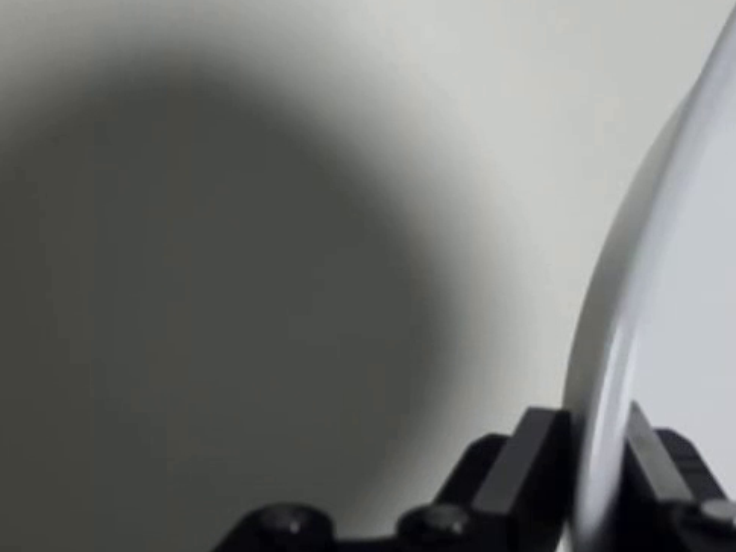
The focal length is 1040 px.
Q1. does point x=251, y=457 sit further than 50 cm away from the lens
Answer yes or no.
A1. no

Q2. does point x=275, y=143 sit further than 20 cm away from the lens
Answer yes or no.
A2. yes

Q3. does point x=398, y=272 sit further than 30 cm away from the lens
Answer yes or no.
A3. yes

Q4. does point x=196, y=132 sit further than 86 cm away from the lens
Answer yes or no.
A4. no

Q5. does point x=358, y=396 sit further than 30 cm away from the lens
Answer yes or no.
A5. yes

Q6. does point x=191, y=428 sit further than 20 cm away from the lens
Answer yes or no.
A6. yes

